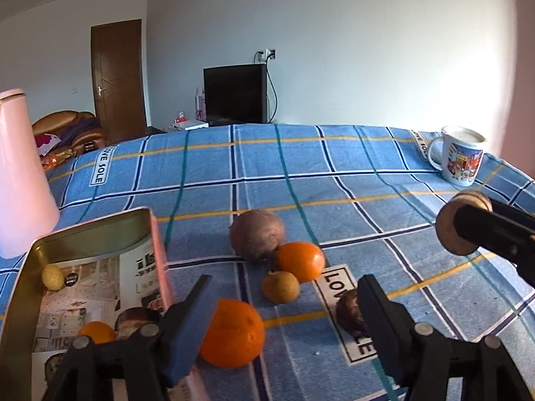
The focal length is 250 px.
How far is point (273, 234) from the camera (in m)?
0.214
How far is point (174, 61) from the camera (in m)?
2.498
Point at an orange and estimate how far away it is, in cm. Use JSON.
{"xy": [233, 340], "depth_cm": 13.0}
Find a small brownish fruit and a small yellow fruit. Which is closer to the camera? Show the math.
Small brownish fruit: pixel (256, 232), depth ≈ 21.1 cm
Small yellow fruit: pixel (279, 286), depth ≈ 18.3 cm
Comparison: 18.3 < 21.1
Answer: small yellow fruit
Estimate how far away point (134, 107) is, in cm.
342.4
